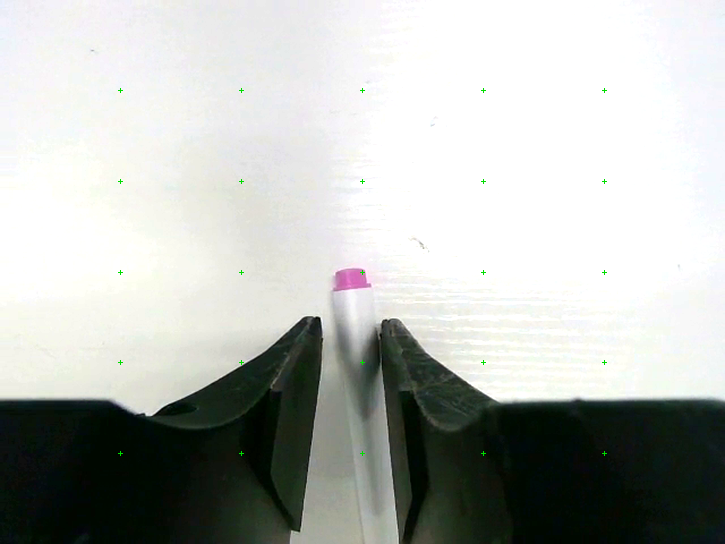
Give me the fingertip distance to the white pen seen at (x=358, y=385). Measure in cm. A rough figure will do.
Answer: 2 cm
